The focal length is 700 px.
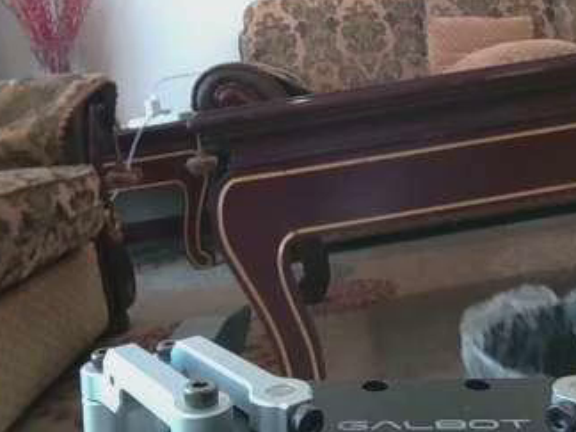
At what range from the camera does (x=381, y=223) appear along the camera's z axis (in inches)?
42.25

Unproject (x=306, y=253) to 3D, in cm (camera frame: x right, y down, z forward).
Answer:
(5.1, 9.3, 180.3)

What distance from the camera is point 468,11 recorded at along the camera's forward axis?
2.773m

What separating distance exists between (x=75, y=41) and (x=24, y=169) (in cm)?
182.2

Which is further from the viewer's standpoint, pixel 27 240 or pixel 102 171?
pixel 102 171

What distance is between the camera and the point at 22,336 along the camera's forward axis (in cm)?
134.1

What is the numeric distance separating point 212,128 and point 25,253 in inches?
18.35

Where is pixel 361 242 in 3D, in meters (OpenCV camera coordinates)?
(0.246, 0.086, 2.307)

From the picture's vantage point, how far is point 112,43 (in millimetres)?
3198

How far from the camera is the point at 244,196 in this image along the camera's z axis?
1073 millimetres

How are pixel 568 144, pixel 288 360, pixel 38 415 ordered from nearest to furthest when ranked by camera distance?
1. pixel 568 144
2. pixel 288 360
3. pixel 38 415

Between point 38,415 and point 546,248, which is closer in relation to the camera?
point 38,415

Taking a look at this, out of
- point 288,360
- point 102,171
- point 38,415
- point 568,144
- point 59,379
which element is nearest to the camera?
point 568,144

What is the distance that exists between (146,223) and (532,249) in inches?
69.09

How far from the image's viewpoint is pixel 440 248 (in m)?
2.151

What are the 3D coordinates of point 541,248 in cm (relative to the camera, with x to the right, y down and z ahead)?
(71.6, 9.2, 192.7)

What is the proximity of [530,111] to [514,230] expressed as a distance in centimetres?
122.2

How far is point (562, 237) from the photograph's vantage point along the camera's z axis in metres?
1.989

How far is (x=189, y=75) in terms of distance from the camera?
319.5 centimetres

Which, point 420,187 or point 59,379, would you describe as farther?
point 59,379

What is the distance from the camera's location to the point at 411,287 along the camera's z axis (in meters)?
1.799

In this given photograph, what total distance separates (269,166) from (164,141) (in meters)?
1.407

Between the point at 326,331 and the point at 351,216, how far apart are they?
1.871ft
